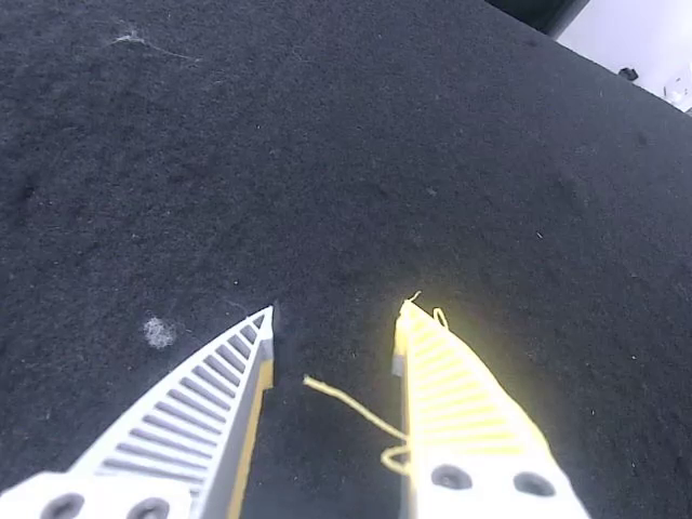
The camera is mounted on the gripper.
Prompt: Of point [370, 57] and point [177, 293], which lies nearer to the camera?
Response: Point [177, 293]

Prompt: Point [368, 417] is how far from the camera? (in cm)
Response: 18.4cm

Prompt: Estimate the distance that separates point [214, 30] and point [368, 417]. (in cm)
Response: 20.7cm

